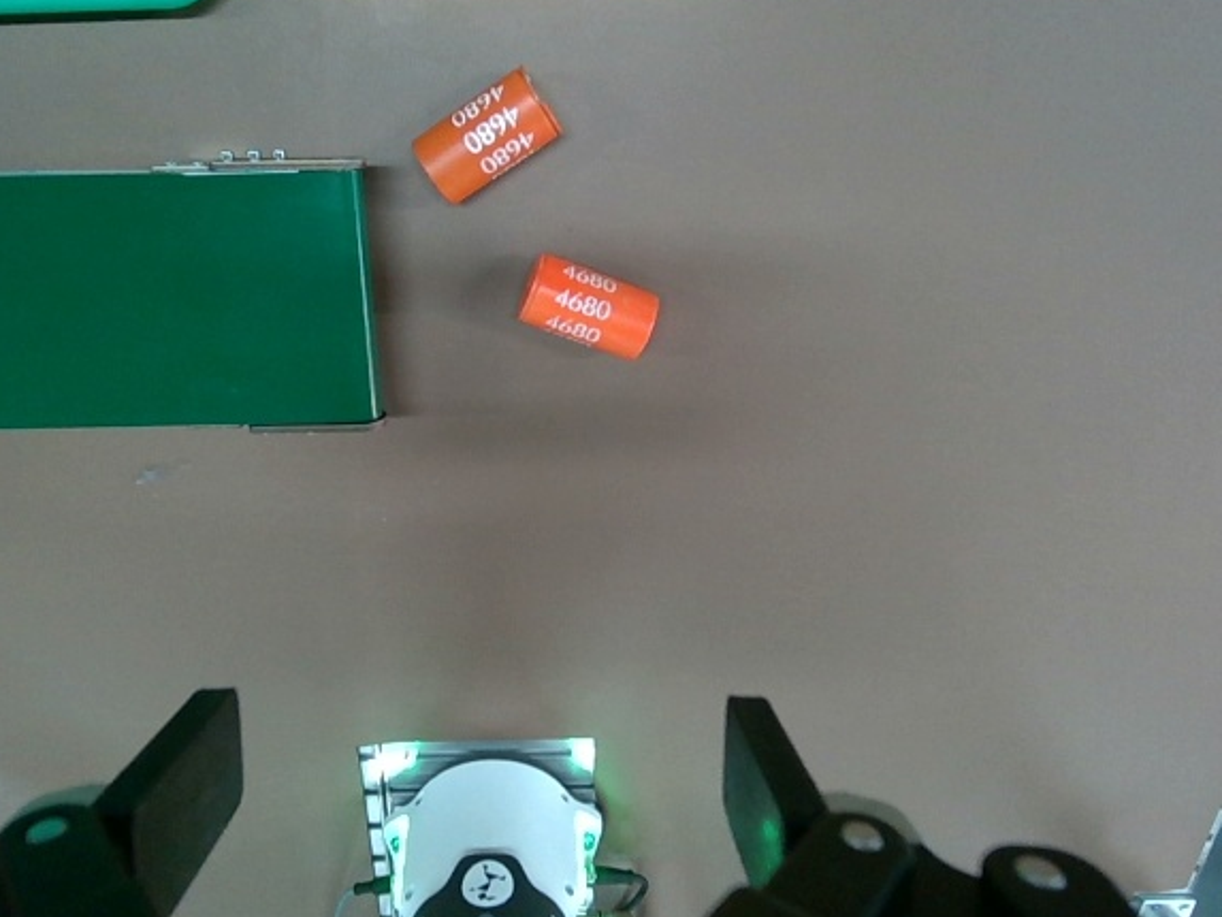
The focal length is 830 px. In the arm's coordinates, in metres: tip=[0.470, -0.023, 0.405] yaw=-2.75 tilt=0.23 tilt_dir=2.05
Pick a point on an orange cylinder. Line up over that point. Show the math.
Orange cylinder: pixel (504, 124)
Where the gripper would land: (509, 293)
Offset right in the picture ≈ -0.001 m
Offset up in the picture ≈ 0.108 m
Picture right, in the arm's axes = (cos(yaw), sin(yaw)) = (cos(-2.75), sin(-2.75)) = (-0.924, -0.382)
Picture up, in the arm's axes = (-sin(yaw), cos(yaw)) = (0.382, -0.924)
Move = offset right × picture right + offset up × picture up = -0.001 × (-0.924, -0.382) + 0.108 × (0.382, -0.924) = (0.042, -0.099) m
Goal = tip + move = (0.470, -0.023) + (0.042, -0.099) = (0.512, -0.122) m
Length of the move = √(0.042² + (-0.099)²) = 0.108 m
Lined up before moving (within 0.02 m)? 0.108 ≥ 0.02, so no
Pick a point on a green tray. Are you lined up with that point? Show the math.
Green tray: pixel (171, 295)
Where the gripper would land: (509, 293)
Offset right in the picture ≈ -0.194 m
Offset up in the picture ≈ 0.016 m
Picture right, in the arm's axes = (cos(yaw), sin(yaw)) = (cos(-2.75), sin(-2.75)) = (-0.924, -0.382)
Picture up, in the arm's axes = (-sin(yaw), cos(yaw)) = (0.382, -0.924)
Move = offset right × picture right + offset up × picture up = -0.194 × (-0.924, -0.382) + 0.016 × (0.382, -0.924) = (0.185, 0.059) m
Goal = tip + move = (0.470, -0.023) + (0.185, 0.059) = (0.655, 0.036) m
Length of the move = √(0.185² + 0.059²) = 0.194 m
Lined up (within 0.02 m)? 0.194 ≥ 0.02, so no
